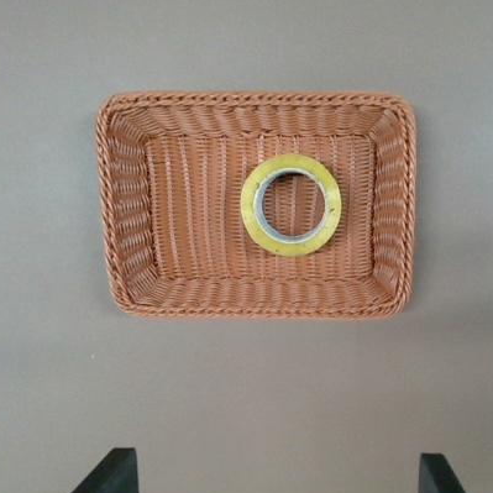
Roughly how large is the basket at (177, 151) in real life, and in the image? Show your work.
True size ≈ 34.5 cm
Opposite edges: (102, 203), (414, 206)
Apparent size = √((414 − 102)² + (206 − 203)²) = 312 px
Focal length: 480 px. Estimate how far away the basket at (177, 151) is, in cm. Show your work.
Distance = focal length × true size ÷ apparent size = 480 × 34.5 ÷ 312 = 53.1 cm
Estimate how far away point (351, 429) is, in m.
0.64
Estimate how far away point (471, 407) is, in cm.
63.5
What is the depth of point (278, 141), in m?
0.56
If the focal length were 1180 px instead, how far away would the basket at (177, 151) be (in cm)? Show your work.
Distance = focal length × true size ÷ apparent size = 1180 × 34.5 ÷ 312 = 130.5 cm
